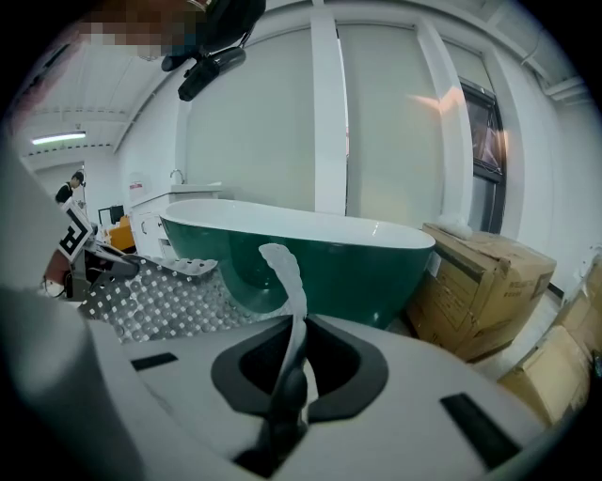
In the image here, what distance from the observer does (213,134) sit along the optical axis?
114.5cm

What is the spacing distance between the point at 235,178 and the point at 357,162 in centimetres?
110.4

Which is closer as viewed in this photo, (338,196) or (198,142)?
(338,196)

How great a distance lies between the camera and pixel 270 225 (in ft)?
3.227

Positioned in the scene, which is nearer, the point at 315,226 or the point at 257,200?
the point at 315,226

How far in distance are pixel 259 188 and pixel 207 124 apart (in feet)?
3.451

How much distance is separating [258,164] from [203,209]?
0.646 metres

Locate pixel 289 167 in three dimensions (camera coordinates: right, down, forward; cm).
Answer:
(-10.5, -63.1, 108.9)

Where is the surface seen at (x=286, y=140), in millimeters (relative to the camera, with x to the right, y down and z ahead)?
(-129, -856, 1019)

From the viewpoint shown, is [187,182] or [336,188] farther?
[187,182]

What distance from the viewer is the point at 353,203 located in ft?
3.436

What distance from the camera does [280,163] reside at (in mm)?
1096

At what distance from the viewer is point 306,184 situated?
1101mm

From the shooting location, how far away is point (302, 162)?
104.9 centimetres

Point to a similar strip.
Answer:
(294, 284)

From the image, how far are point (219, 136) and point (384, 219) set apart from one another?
5.745 ft

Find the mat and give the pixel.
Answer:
[151, 296]

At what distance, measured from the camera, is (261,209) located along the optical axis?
101.6 cm

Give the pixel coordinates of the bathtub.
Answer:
(320, 255)

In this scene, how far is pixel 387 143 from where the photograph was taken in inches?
32.72
